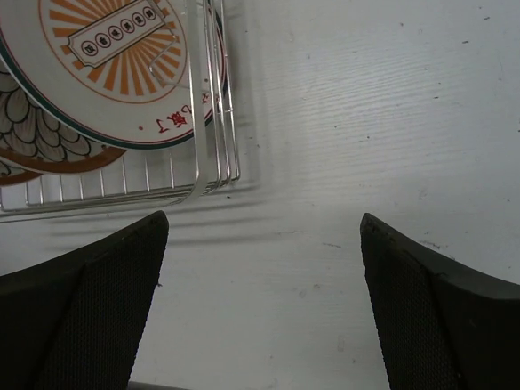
### Drag the round grey-rimmed orange-centred plate @ (78, 33) horizontally toward the nearest side edge of the frame. Which of its sides is at the front, right or left?
[A] left
[B] right
[A]

### Of the left or right border of the picture, which does the rack @ (175, 175) sit away from?
[A] left
[B] right
[B]

